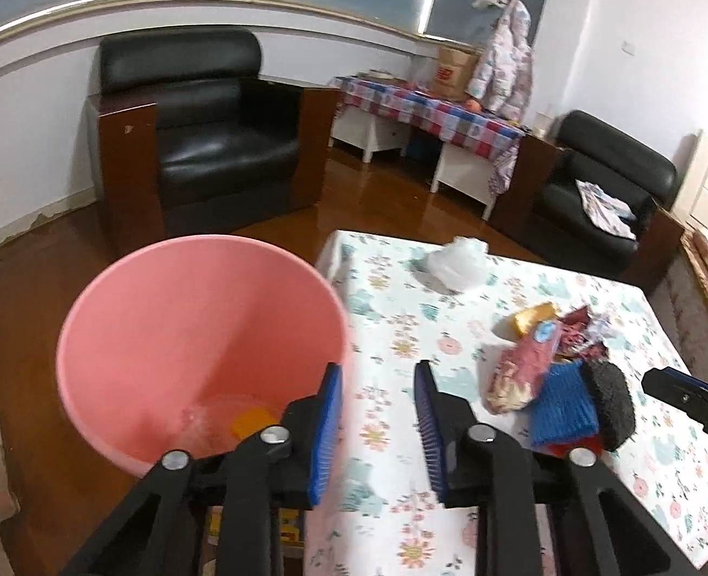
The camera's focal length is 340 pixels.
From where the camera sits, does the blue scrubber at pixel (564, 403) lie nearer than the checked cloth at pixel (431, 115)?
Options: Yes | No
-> Yes
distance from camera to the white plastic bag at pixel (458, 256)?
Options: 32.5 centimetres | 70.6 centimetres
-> 32.5 centimetres
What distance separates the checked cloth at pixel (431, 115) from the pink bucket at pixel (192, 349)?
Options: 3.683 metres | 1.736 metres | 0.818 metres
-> 1.736 metres
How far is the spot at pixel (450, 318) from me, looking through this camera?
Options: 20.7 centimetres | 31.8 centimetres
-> 31.8 centimetres
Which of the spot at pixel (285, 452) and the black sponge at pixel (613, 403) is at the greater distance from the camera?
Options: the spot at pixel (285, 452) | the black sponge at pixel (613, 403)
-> the black sponge at pixel (613, 403)
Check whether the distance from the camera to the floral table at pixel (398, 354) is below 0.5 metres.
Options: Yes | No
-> Yes
